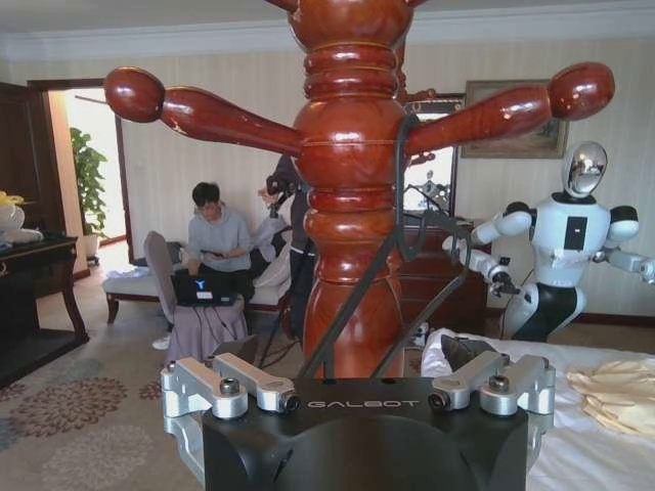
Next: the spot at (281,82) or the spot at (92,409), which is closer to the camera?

spot at (92,409)

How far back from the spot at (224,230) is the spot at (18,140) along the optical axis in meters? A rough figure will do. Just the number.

0.5

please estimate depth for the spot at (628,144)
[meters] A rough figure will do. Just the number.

3.1

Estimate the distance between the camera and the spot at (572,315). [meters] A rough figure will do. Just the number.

1.8

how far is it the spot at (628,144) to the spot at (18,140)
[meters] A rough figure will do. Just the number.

5.3

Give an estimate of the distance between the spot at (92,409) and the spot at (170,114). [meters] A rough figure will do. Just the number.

2.5

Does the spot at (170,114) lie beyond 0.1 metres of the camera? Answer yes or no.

yes

